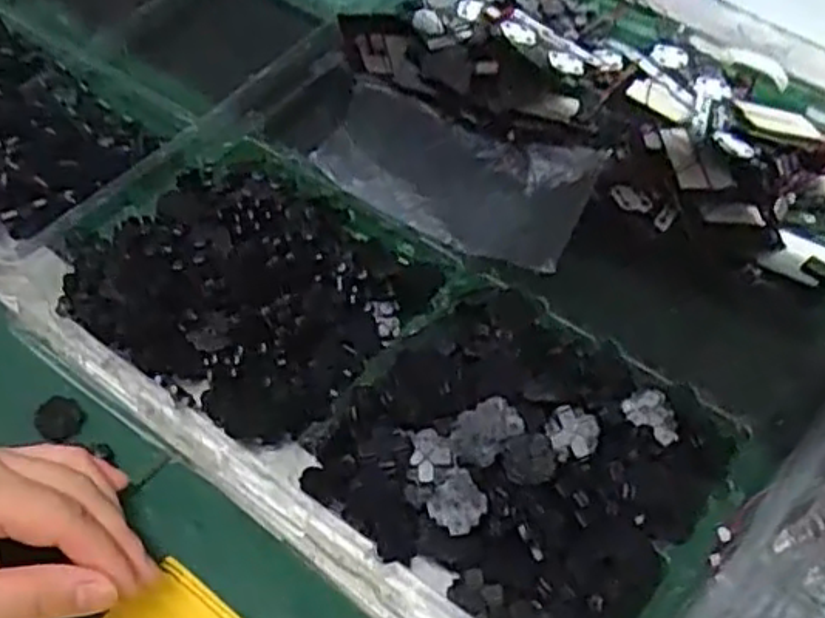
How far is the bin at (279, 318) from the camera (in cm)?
45.1
